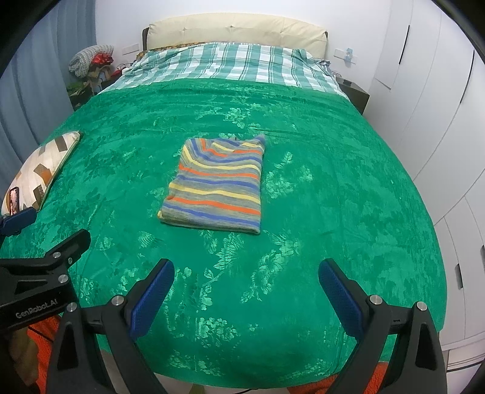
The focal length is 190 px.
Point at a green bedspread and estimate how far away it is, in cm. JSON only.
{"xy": [246, 315], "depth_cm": 26.0}
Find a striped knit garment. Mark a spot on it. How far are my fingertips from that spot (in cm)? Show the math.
Where the fingertips would meet: pixel (246, 259), depth ≈ 12.9 cm
Striped knit garment: pixel (214, 189), depth ≈ 37.9 cm
Forward = object depth - fingertip depth = 37.9 - 12.9 = 25.0 cm
Right of the fingertips ≈ -6.4 cm
Down from the fingertips ≈ -7.3 cm
Straight-line distance = sqrt(forward^2 + right^2 + down^2) = sqrt(25.0^2 + (-6.4)^2 + (-7.3)^2) = 26.8 cm
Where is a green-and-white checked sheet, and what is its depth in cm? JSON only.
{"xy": [226, 60], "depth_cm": 106.6}
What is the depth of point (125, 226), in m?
0.325
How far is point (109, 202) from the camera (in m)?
0.353
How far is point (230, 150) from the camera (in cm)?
46.0
